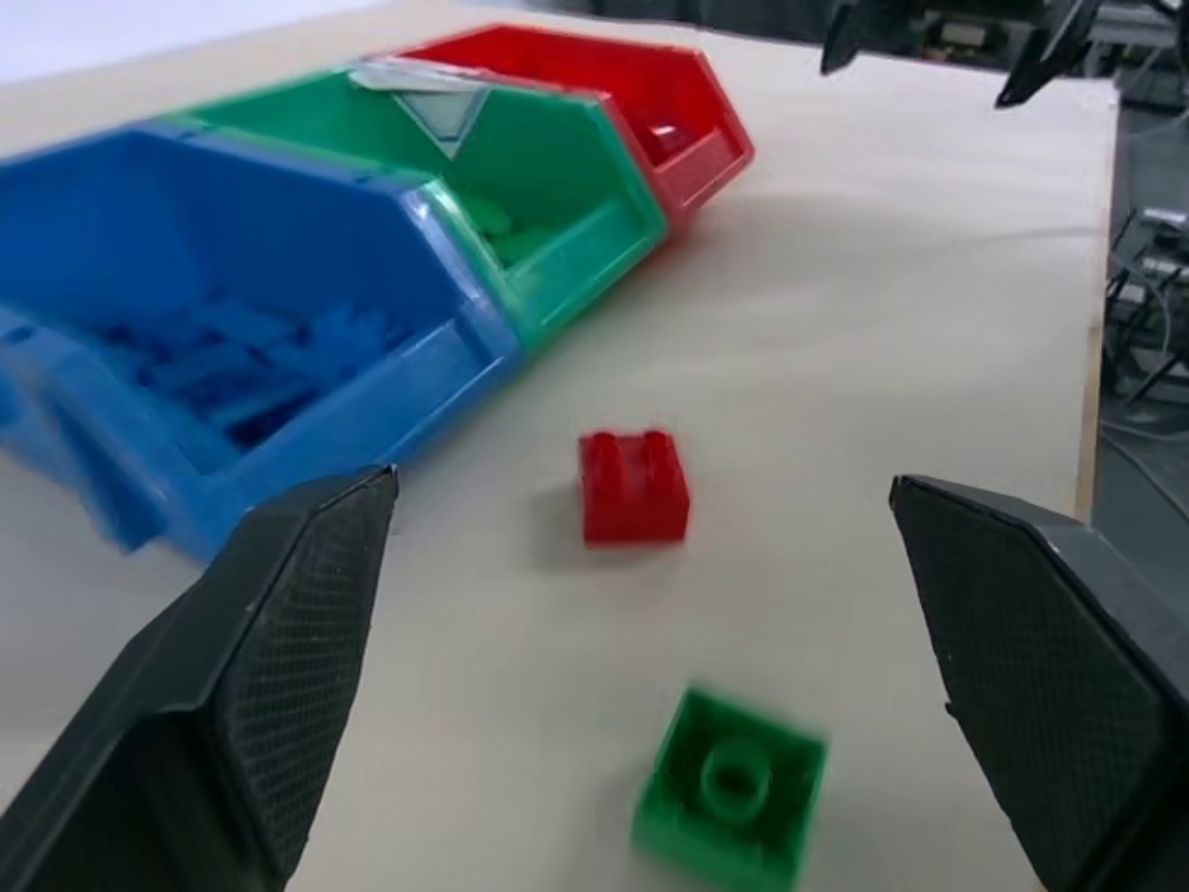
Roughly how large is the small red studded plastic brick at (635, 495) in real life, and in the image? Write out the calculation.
True size ≈ 3.4 cm
Edges: (632, 435), (638, 541)
Size in pixels = √((638 - 632)² + (541 - 435)²) = 106 px
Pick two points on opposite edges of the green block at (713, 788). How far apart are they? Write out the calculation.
True size ≈ 3.1 cm
Edges: (656, 764), (806, 827)
Size in pixels = √((806 - 656)² + (827 - 764)²) = 163 px
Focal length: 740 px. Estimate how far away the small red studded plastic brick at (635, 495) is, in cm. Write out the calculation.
Distance from the camera = focal length · true size / size in pixels = 740 · 3.4 / 106 = 23.7 cm
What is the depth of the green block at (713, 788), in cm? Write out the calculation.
Distance from the camera = focal length · true size / size in pixels = 740 · 3.1 / 163 = 14.1 cm
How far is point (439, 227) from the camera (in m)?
0.238
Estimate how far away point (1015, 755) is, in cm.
7.3
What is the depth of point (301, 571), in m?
0.070
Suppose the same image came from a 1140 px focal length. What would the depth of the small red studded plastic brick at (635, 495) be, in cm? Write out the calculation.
Distance from the camera = focal length · true size / size in pixels = 1140 · 3.4 / 106 = 36.6 cm
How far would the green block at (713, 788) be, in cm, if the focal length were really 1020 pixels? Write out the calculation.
Distance from the camera = focal length · true size / size in pixels = 1020 · 3.1 / 163 = 19.4 cm
